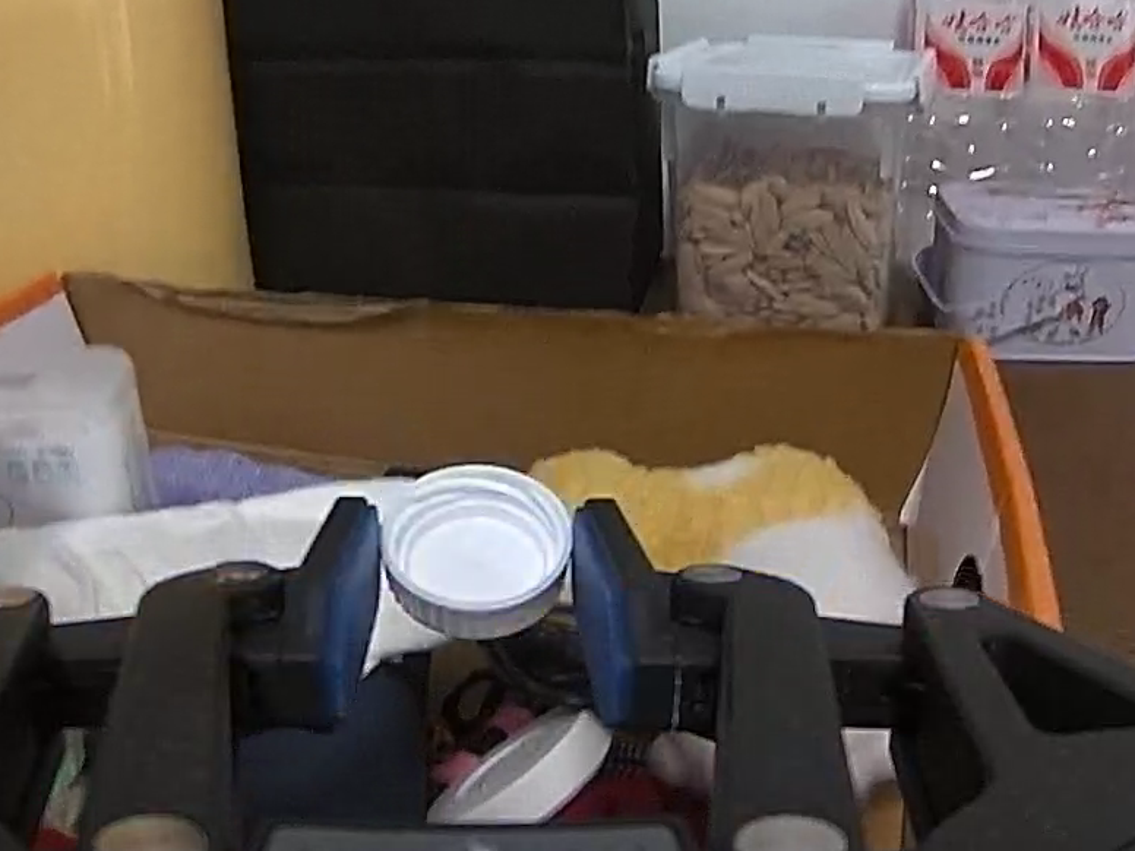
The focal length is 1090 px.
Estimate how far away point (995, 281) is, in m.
0.44
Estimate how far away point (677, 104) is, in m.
0.46
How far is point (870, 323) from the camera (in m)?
0.46
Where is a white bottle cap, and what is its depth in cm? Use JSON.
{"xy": [477, 543], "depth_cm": 13.2}
